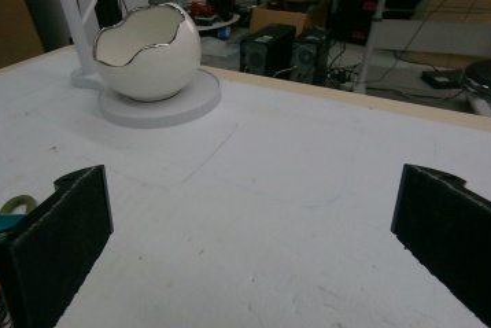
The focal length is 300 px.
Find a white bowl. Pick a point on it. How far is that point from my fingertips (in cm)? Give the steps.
Where the fingertips would meet: pixel (242, 181), depth ≈ 11.2 cm
White bowl: pixel (147, 48), depth ≈ 31.7 cm
Ahead = object depth − fingertip depth = 31.7 − 11.2 = 20.5 cm
Right of the fingertips ≈ -8.5 cm
Down from the fingertips ≈ -13.0 cm
Total distance = √(ahead² + right² + down²) = √(20.5² + (-8.5)² + (-13.0)²) = 25.7 cm
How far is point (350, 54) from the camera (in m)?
2.118
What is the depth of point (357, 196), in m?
0.253
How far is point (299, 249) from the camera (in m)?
0.216
